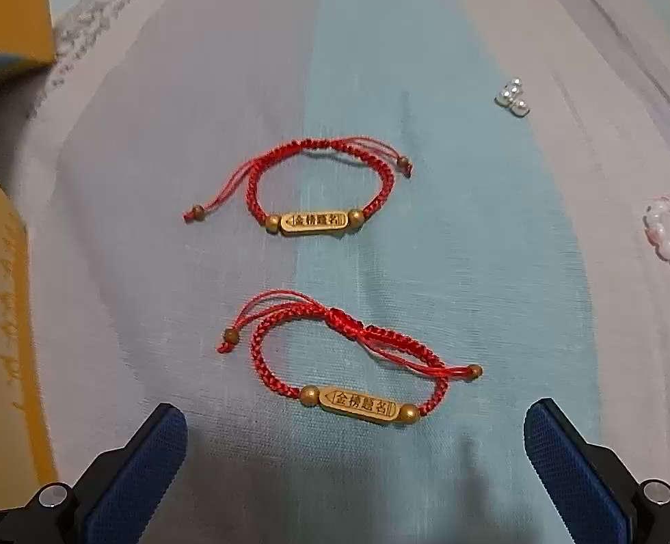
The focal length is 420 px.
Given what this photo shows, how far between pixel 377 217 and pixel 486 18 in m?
0.283

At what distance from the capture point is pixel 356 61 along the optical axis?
0.262 metres

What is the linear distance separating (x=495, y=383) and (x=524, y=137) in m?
0.159

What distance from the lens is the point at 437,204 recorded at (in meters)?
0.200

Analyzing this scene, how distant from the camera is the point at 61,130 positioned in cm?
21.7

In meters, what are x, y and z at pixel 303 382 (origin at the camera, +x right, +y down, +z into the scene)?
(-0.012, 0.042, 0.156)

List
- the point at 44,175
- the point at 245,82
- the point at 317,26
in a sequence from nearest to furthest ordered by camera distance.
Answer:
the point at 44,175 → the point at 245,82 → the point at 317,26

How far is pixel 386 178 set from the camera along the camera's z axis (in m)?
0.200

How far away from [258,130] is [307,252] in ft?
0.273

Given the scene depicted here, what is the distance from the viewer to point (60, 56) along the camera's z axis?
0.270 meters

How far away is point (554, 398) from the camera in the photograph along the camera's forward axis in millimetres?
158

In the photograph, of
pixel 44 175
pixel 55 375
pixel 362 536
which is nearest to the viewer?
pixel 362 536

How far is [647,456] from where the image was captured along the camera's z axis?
145 mm

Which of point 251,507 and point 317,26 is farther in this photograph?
point 317,26

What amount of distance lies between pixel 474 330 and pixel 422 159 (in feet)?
0.317

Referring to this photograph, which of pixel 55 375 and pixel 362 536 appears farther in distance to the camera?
pixel 55 375

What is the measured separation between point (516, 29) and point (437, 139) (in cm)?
21.7

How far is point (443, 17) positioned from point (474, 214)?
234mm

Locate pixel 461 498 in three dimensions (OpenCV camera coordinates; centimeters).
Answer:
(4.8, 8.6, 13.9)

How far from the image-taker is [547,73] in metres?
0.286

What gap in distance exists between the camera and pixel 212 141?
0.213m

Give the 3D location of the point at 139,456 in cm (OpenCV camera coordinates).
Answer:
(-4.6, 4.2, 8.3)

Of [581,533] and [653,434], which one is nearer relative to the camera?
[581,533]
